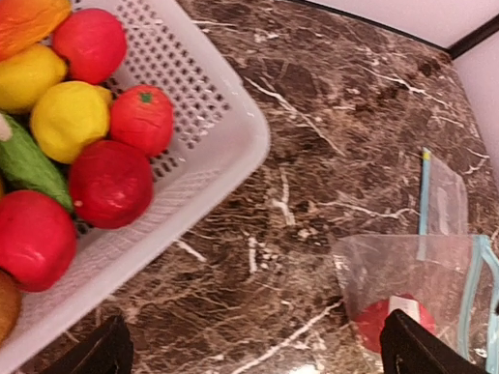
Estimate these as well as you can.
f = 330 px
TCP aim correction toward the food at (24,16)	18.3 centimetres to the left and 10.7 centimetres up.
hand lateral shift for the bag at (465,292)	17.1 centimetres to the right.
TCP lateral offset to the white basket at (220,142)	2.9 centimetres to the left.
fingertips to the white basket at (220,142) along approach axis	21.0 centimetres.
